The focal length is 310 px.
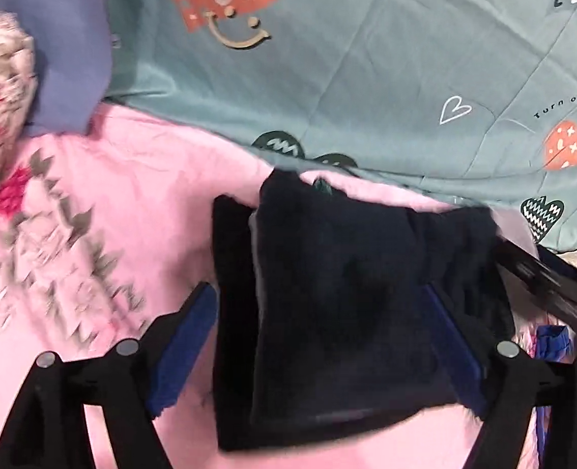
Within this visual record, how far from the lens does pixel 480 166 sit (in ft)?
1.304

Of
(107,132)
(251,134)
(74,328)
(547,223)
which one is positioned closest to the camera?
(74,328)

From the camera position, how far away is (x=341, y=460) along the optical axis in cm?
27.2

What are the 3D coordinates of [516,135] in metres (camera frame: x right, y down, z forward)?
(0.335, -0.139, 0.355)

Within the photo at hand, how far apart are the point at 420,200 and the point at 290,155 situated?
0.208 metres

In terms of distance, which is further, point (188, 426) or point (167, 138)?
point (167, 138)

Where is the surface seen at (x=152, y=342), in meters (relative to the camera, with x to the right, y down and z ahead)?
(-0.039, 0.032, 0.081)

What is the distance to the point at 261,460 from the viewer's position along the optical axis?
25.0 cm

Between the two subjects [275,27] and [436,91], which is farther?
[436,91]

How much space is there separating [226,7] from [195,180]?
0.195 meters

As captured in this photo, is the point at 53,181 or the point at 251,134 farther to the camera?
the point at 251,134

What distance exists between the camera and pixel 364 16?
10.14 inches

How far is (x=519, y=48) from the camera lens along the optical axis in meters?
0.251

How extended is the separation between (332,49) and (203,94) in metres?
0.188

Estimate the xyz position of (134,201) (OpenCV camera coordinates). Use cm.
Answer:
(-16.9, -3.2, 31.1)

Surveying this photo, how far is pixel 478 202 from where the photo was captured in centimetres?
48.4

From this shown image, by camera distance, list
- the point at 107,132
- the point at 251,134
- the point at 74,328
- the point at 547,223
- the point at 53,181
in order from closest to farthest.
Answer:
the point at 74,328, the point at 53,181, the point at 107,132, the point at 251,134, the point at 547,223

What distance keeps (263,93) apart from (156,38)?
0.165 metres

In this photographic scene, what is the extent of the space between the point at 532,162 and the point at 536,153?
1.8 centimetres

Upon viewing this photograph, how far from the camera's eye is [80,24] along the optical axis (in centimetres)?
22.1

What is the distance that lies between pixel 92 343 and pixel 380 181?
0.416 metres

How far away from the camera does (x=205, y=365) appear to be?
279 millimetres

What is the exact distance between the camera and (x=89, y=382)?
0.208 ft
